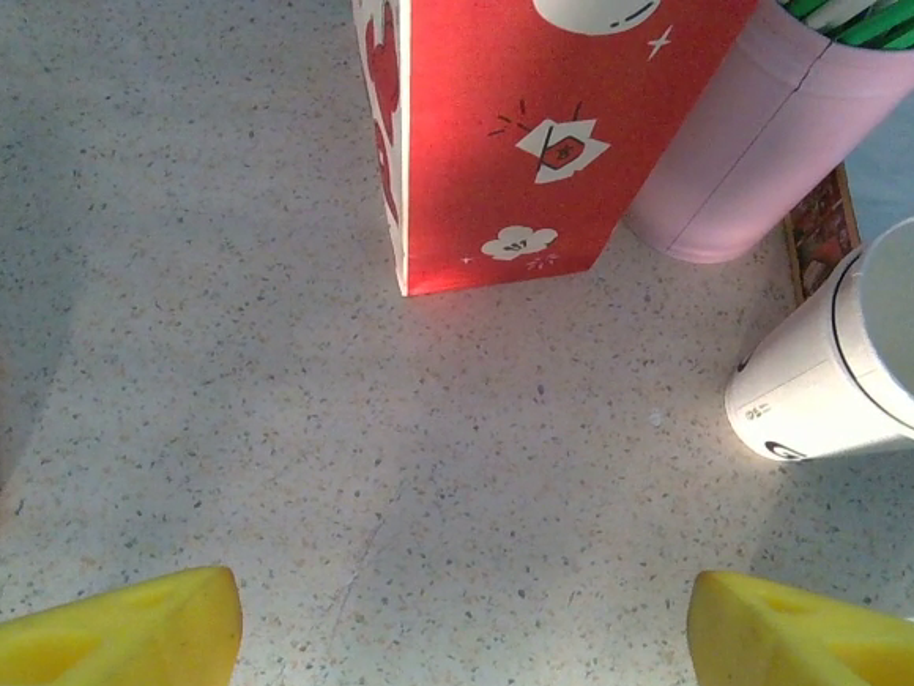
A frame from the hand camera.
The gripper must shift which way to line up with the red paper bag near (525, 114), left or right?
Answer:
right
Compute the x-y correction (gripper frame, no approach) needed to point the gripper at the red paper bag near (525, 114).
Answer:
right: 2.0 cm, up: 5.8 cm
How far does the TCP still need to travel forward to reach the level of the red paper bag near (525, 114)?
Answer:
16.1 cm
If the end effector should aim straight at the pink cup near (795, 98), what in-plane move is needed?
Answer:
right: 12.9 cm, up: 6.2 cm
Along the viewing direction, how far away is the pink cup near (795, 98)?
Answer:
23.9 cm
